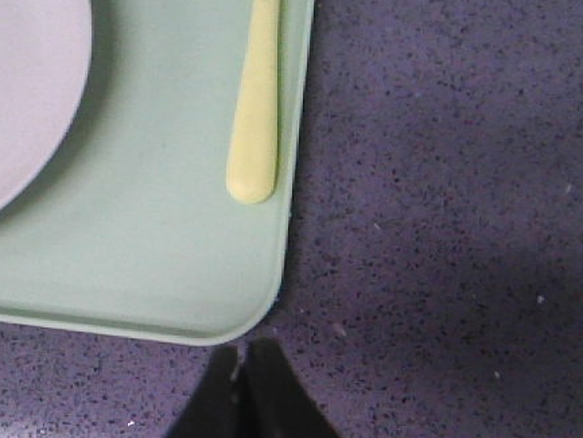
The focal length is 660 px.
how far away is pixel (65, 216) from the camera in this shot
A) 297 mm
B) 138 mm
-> A
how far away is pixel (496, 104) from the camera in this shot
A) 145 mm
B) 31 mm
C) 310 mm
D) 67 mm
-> C
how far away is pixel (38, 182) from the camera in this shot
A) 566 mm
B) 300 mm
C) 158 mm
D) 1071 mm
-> B
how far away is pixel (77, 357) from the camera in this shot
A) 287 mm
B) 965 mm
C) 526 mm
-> A
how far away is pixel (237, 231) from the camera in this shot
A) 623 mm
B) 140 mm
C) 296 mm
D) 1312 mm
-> C
